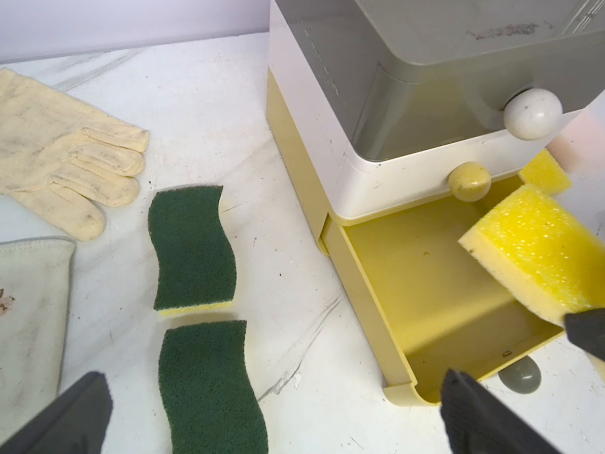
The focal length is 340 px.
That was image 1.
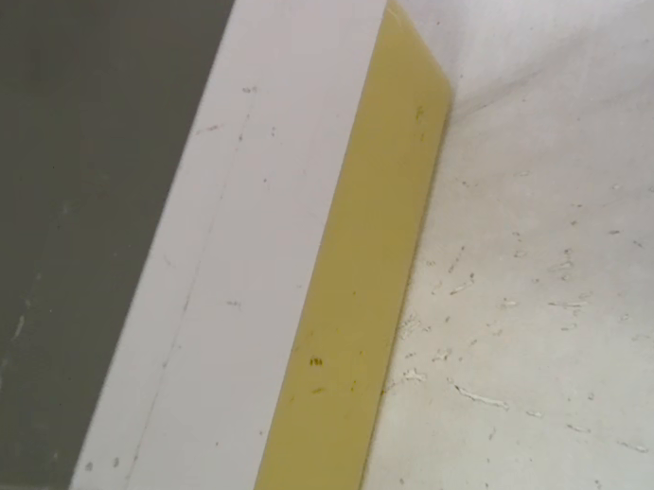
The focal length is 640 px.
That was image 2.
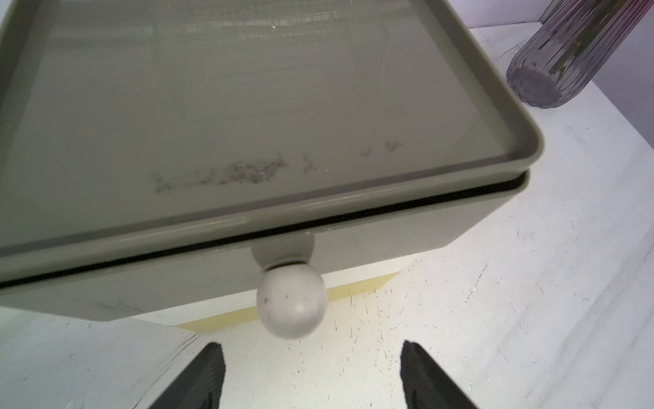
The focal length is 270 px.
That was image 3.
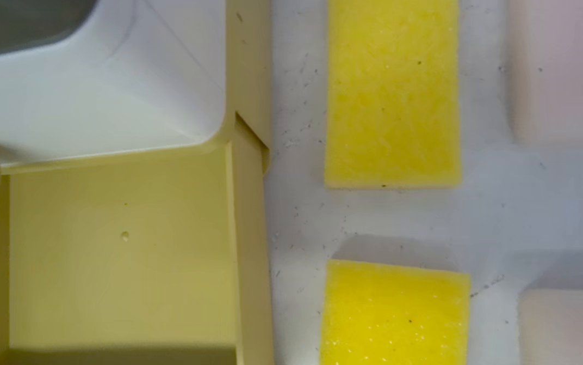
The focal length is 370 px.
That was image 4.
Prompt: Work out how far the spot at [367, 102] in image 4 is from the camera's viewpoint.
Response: 8.1 inches

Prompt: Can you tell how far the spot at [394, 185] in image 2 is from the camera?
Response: 10.0 inches

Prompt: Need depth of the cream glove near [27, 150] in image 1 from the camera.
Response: 13.8 inches

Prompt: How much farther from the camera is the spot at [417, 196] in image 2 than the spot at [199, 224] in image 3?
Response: 7.6 inches

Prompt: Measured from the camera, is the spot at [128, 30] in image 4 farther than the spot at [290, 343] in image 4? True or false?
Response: false

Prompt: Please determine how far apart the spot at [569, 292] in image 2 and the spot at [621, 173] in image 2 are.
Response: 1.9 inches

